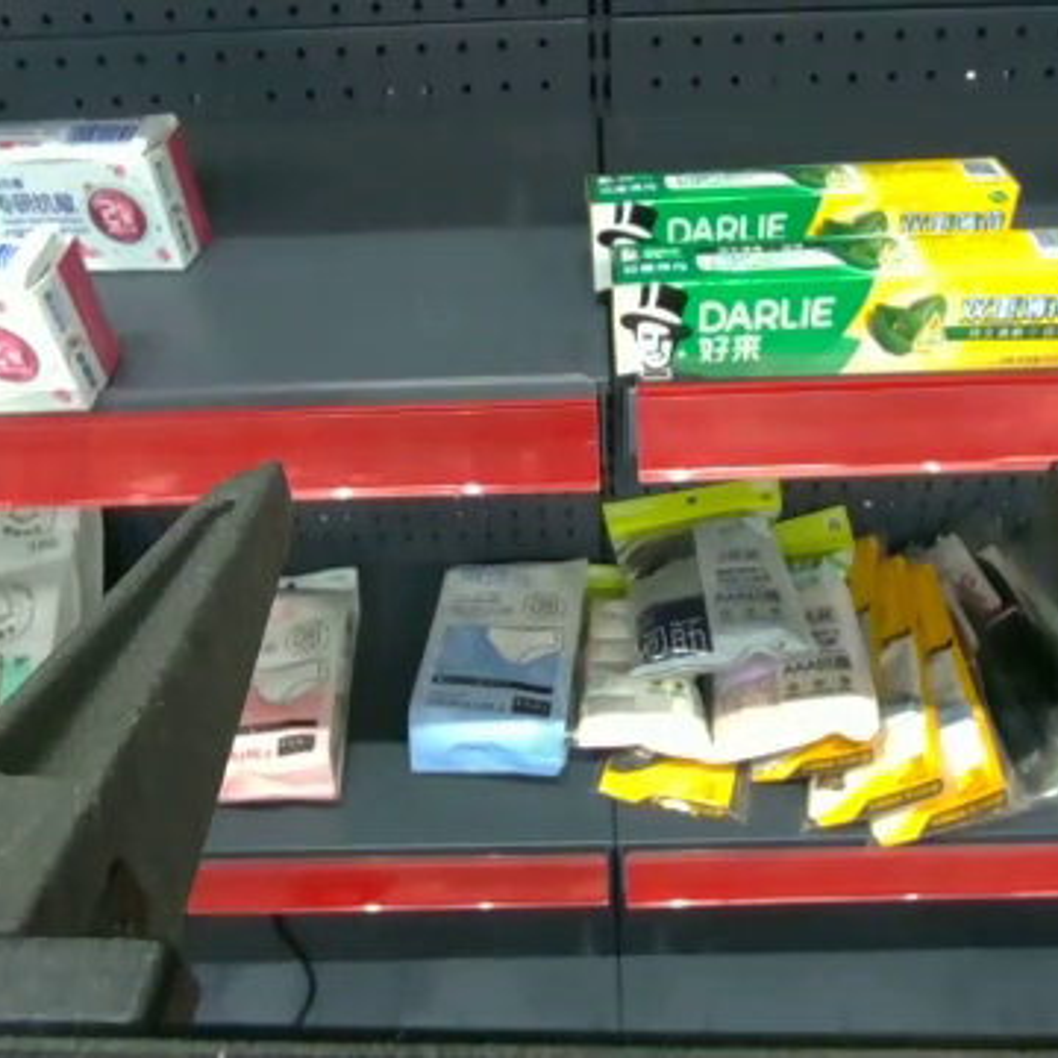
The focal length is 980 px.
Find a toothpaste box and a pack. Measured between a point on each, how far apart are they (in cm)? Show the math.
Toothpaste box: pixel (89, 177), depth ≈ 46.0 cm
Pack: pixel (492, 695), depth ≈ 75.1 cm
Offset in the image plane ≈ 33.4 cm
Depth offset = 75.1 − 46.0 = 29.1 cm
Distance = √(offset in the image plane² + depth offset²) = √(33.4² + 29.1²) = 44.3 cm
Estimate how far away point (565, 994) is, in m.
1.003
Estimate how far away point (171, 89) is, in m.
0.629
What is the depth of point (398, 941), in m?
1.041
